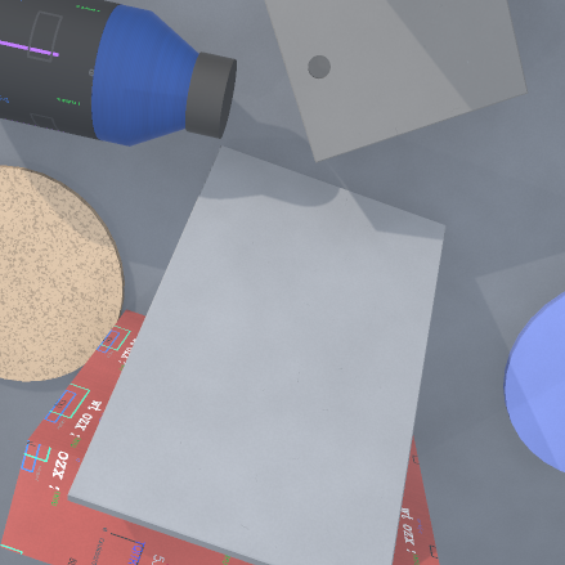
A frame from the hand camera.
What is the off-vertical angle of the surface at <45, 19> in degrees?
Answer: 53
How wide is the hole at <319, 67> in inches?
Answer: 0.3
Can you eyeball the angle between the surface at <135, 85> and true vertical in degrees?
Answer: 61
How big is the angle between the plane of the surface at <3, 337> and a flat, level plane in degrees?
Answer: 0
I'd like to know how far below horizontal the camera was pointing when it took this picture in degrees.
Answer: 72
